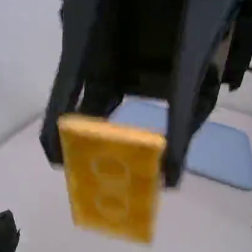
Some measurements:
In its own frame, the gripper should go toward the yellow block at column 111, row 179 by 0.3 inches to the left and 1.0 inches up.
